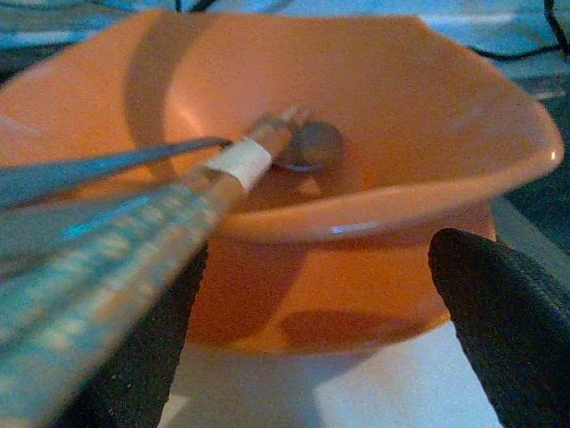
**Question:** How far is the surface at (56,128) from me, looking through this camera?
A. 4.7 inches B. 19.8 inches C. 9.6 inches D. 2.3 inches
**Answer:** A.

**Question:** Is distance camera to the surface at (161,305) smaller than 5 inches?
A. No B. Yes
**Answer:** B.

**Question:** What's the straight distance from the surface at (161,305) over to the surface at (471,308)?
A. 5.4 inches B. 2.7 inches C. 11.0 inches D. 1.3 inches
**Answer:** B.

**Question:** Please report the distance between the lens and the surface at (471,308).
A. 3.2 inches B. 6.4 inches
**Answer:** A.

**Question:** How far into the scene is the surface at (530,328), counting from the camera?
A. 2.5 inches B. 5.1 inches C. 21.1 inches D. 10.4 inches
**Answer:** A.

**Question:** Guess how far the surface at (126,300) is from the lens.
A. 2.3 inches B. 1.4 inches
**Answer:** A.

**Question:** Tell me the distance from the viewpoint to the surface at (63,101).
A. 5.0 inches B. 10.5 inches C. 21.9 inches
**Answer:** A.

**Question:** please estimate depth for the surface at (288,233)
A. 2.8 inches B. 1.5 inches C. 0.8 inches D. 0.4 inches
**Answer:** A.

